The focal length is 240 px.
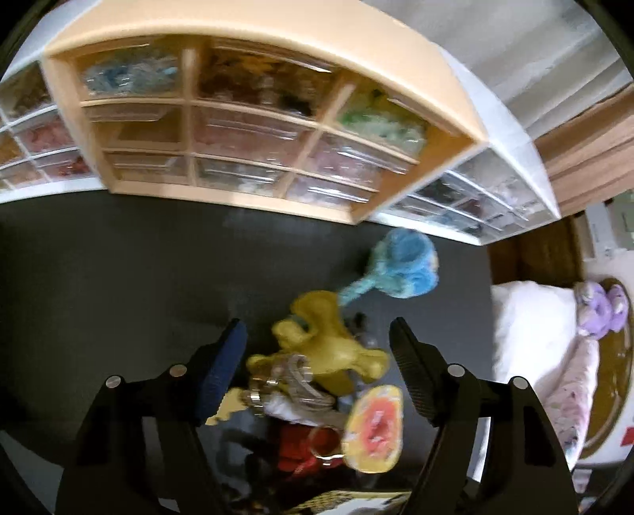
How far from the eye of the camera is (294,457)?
103mm

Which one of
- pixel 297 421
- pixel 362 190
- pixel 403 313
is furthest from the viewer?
pixel 403 313

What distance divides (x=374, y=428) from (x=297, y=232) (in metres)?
0.13

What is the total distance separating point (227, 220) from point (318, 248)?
0.209 ft

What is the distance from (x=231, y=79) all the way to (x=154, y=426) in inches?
7.19

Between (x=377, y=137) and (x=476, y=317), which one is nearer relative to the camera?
(x=377, y=137)

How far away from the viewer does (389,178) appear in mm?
132

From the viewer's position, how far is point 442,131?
3.54 inches

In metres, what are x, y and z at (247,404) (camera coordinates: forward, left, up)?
(0.116, 0.039, -0.080)

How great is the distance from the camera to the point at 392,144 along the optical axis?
0.10 m

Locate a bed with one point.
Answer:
[531,324]

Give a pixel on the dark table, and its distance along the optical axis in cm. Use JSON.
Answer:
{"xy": [119, 277], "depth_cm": 11.1}

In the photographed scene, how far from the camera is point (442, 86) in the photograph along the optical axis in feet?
0.25

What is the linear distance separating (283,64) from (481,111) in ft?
0.36

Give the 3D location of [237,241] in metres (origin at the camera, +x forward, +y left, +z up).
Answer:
(0.146, 0.049, 0.012)

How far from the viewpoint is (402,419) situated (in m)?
0.16

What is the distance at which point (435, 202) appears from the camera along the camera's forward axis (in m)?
0.17

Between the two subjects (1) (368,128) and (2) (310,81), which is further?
(1) (368,128)

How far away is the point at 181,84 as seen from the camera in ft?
0.20
